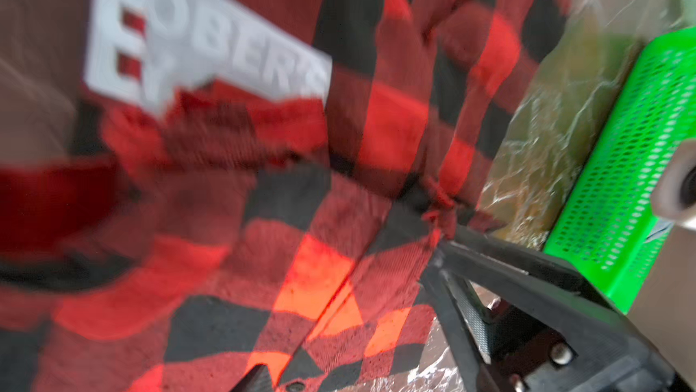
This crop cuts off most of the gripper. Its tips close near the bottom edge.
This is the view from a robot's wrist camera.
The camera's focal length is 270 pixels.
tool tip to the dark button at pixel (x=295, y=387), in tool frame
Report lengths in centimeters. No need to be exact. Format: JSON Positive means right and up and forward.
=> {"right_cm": -5, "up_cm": -8, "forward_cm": 6}
